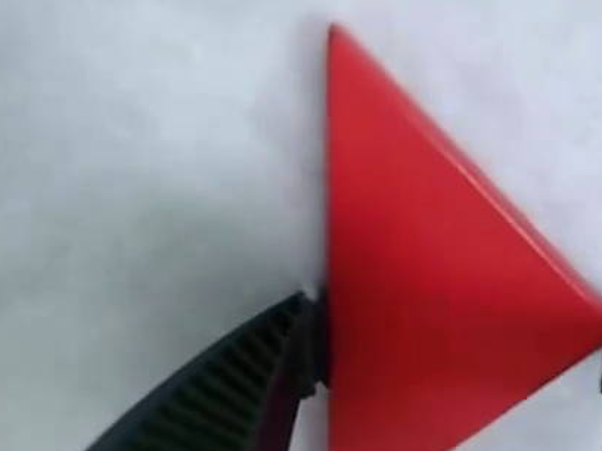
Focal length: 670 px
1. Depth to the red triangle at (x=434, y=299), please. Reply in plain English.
Relative to the camera, the red triangle at (x=434, y=299) sits at a depth of 10.9 centimeters.
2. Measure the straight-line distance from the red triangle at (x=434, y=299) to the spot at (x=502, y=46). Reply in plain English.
Measured point to point, the red triangle at (x=434, y=299) and the spot at (x=502, y=46) are 4.2 centimeters apart.
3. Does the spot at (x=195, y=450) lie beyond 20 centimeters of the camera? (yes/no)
no
